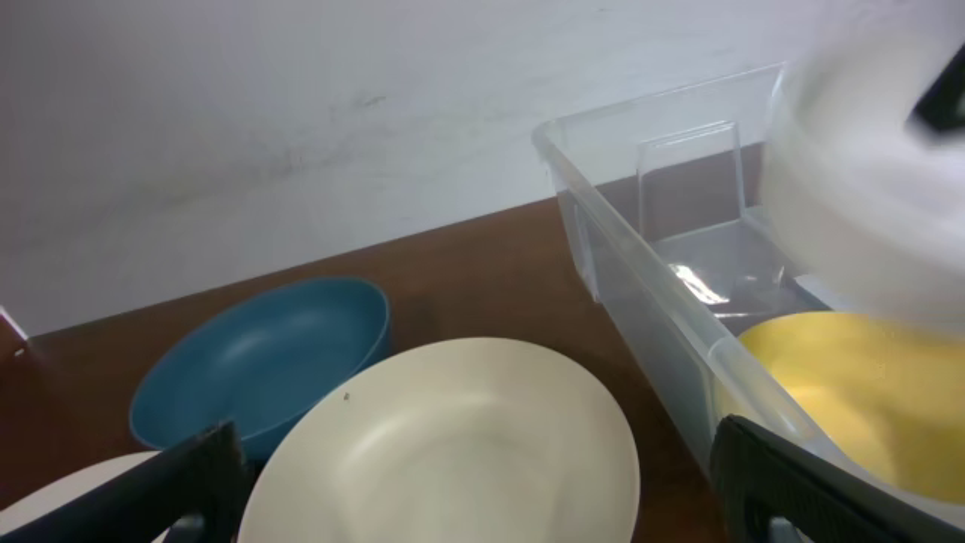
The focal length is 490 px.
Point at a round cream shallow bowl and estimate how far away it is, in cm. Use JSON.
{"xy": [468, 445], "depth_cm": 31.2}
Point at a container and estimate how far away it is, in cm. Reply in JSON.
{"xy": [652, 159], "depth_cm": 44.0}
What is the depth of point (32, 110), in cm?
49.8
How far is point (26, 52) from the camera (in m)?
0.47
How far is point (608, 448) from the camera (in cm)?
25.1
